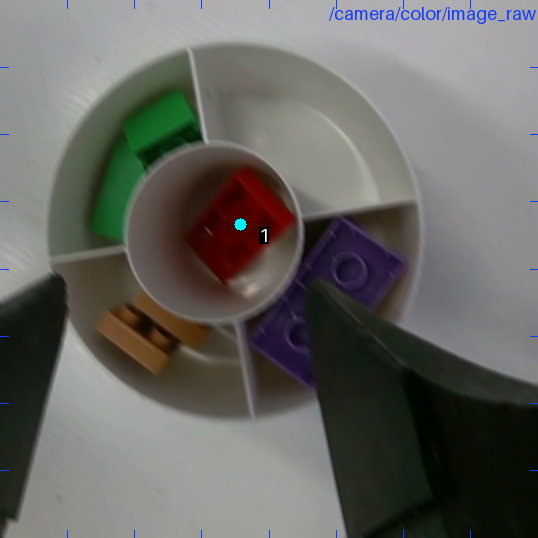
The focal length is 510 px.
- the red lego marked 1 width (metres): 0.03
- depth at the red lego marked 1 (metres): 0.20
